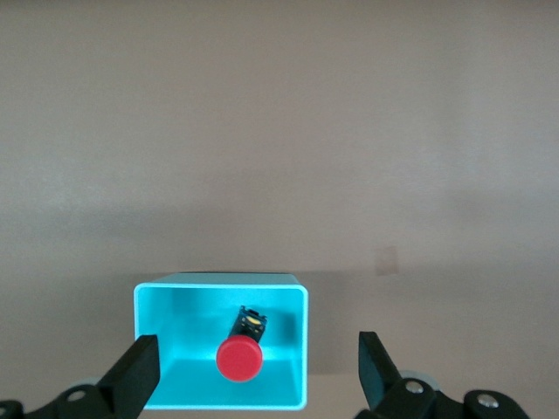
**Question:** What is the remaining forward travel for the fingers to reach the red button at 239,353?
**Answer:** 10.1 cm.

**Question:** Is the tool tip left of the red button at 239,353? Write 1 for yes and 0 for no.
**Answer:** 0

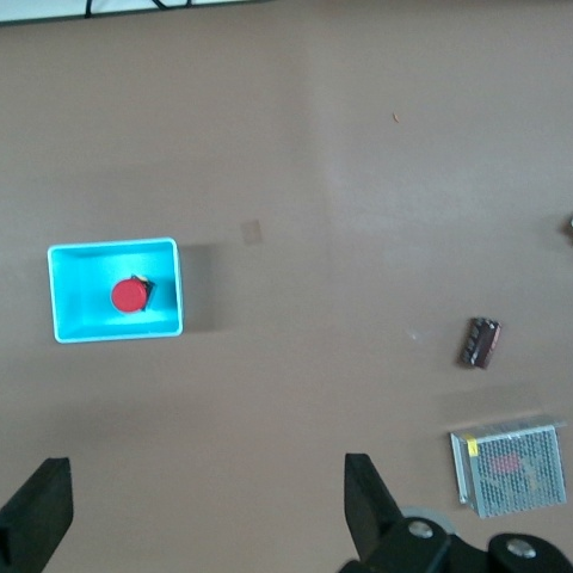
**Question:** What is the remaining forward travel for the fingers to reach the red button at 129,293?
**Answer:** 34.5 cm.

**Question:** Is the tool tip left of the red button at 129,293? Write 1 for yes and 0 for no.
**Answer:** 0

